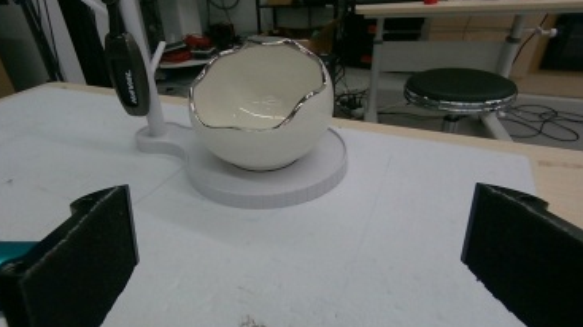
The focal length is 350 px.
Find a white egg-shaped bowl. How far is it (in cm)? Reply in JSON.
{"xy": [261, 89], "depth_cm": 36.6}
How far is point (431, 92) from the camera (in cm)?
106.0
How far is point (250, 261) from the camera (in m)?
0.252
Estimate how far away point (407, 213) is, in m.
0.283
